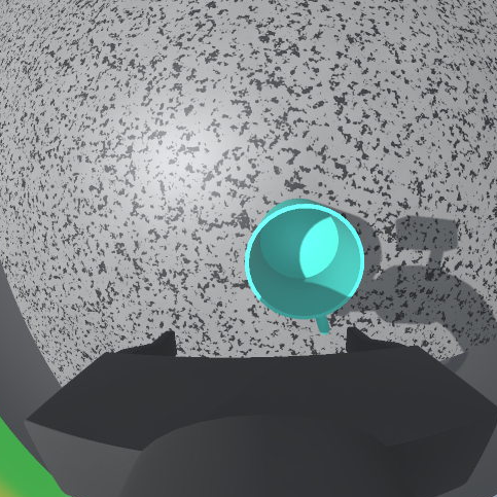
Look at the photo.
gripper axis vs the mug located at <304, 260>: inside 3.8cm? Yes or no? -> no
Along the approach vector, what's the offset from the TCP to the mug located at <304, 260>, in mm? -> About 140mm.
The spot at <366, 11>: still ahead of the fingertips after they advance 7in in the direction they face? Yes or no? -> no
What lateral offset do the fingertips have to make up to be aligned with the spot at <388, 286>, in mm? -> 149mm to the right to line up with the spot at <388, 286>.
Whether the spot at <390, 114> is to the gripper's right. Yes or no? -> yes
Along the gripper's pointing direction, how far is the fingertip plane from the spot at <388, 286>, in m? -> Roughly 0.139m.
